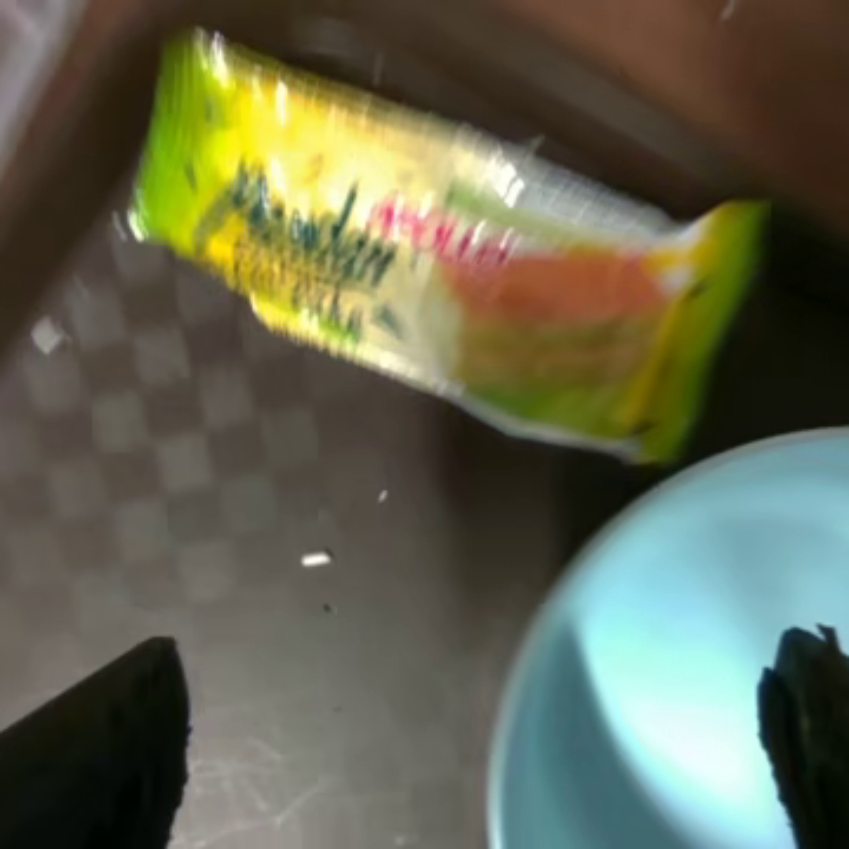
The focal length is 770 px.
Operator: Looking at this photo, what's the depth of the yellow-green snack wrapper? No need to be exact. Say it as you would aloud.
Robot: sixteen centimetres
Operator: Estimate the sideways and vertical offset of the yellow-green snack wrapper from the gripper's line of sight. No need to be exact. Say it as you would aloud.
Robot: left: one centimetre / up: four centimetres
